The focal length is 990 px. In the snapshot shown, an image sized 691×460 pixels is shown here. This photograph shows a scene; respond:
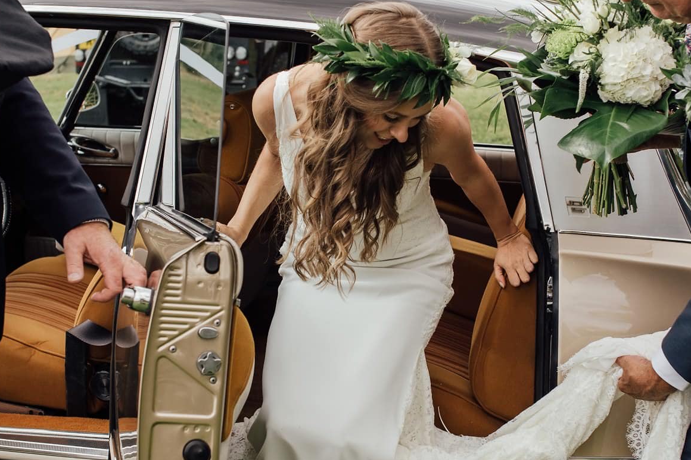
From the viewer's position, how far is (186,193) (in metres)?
2.23

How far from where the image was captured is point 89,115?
4.42 metres

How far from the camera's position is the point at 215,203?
6.93 feet

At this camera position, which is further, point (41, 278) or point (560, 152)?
point (41, 278)

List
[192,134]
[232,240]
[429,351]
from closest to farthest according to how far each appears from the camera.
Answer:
[232,240] < [192,134] < [429,351]

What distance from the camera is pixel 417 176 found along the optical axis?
2823 millimetres

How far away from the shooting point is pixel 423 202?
113 inches

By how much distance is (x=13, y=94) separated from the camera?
85.1 inches

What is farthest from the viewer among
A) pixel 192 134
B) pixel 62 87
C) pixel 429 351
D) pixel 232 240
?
pixel 62 87

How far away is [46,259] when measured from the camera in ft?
11.7

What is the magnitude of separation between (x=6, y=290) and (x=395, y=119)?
1474 millimetres

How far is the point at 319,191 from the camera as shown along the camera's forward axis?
8.95ft

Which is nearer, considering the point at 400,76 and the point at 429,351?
the point at 400,76

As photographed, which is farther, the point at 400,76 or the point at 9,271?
the point at 9,271

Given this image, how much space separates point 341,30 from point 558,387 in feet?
3.45

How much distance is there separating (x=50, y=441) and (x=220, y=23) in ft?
4.04

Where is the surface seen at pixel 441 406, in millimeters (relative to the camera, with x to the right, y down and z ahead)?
(287, 533, 2983)

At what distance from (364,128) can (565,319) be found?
722 mm

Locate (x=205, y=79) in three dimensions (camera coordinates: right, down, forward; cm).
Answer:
(-33, -36, 237)

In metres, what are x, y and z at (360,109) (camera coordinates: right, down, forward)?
(0.04, -0.31, 2.59)

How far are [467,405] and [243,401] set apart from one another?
70 centimetres

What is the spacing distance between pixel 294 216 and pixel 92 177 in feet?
4.82

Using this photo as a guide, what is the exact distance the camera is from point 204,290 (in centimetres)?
196
